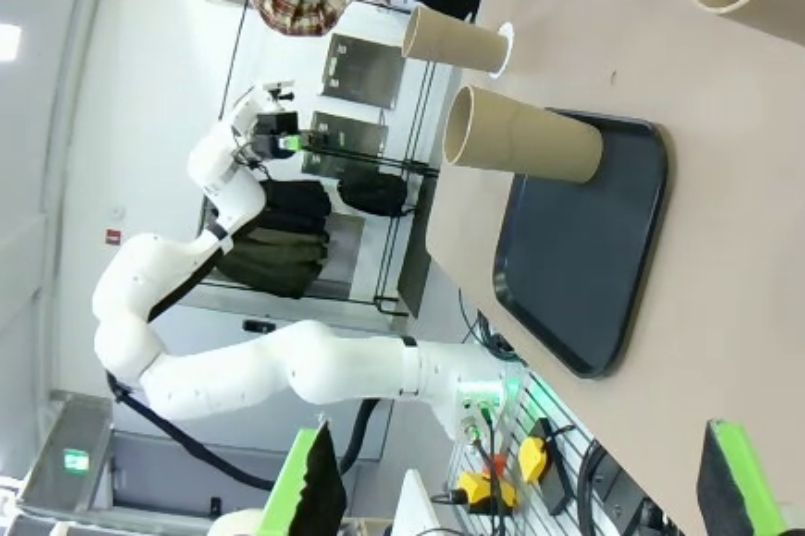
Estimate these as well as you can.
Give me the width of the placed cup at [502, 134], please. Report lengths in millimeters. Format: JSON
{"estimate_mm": 69}
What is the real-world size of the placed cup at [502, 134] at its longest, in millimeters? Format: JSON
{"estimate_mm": 172}
